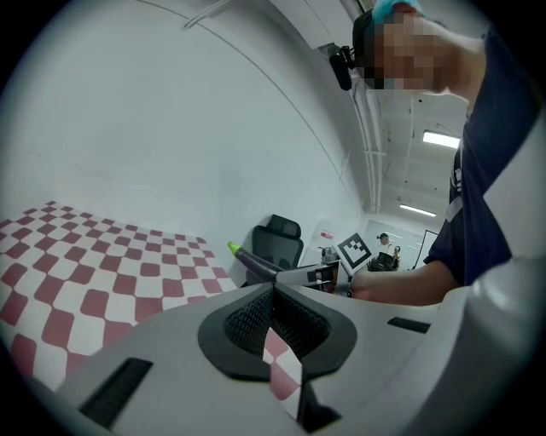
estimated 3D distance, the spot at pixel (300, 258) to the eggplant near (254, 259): 1618 millimetres
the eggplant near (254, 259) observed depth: 261 millimetres
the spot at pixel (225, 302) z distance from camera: 68 millimetres
